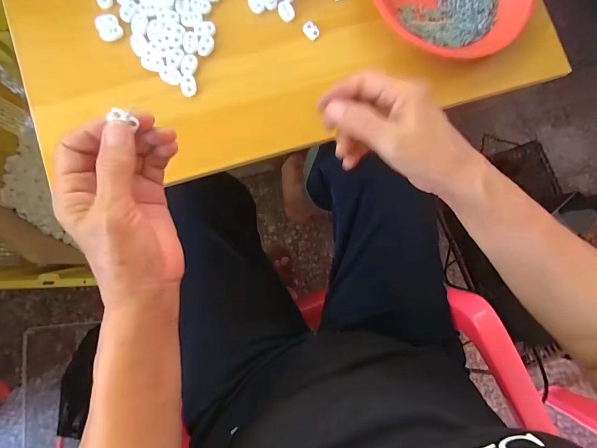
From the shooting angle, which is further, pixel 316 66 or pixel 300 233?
pixel 300 233

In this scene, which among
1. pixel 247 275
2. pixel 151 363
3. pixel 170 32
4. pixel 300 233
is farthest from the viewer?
pixel 300 233

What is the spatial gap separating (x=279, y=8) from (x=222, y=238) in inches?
11.96

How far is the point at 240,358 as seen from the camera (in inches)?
18.40

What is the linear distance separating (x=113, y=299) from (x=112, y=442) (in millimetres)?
106

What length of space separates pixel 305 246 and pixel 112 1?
0.65 meters

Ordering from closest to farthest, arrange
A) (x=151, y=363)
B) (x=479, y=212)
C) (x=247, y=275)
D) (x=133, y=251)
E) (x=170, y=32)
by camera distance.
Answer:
(x=133, y=251), (x=151, y=363), (x=479, y=212), (x=170, y=32), (x=247, y=275)

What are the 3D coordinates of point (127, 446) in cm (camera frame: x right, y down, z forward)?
(-12.4, 16.1, 24.3)

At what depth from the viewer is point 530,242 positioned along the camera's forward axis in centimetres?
26.9

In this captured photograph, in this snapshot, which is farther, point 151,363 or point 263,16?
point 263,16

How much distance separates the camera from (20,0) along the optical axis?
346mm

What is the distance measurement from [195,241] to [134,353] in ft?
0.81

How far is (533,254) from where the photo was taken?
10.88 inches

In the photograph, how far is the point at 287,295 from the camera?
1.748 ft

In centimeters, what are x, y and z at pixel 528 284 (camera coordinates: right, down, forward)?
(20.7, 5.4, 30.1)

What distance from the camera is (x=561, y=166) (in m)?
1.00

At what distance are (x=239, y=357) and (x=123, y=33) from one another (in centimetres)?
41.7

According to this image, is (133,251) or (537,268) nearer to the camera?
(133,251)

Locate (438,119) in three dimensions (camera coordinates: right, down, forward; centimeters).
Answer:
(11.0, -8.2, 26.3)

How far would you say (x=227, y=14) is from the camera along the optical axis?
0.37 metres

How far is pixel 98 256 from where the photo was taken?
219 millimetres

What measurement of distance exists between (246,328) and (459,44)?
452 mm

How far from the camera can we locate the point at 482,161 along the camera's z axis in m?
0.26
